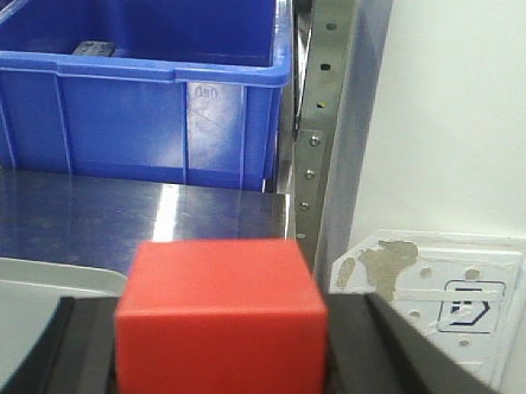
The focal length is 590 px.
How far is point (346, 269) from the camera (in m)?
0.904
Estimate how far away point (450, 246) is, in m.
0.887
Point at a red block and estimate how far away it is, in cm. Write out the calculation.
Position in the image: (222, 319)
Edge pixels: (116, 360), (323, 360)
Size in pixels = 323 − 116 = 207 px
Real size ≈ 3.2 cm
Depth = focal length × real size ÷ size in pixels = 590 × 3.2 ÷ 207 = 9.1 cm
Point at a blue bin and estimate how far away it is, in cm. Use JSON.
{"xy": [179, 107], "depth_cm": 61.3}
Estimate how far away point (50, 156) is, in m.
0.661
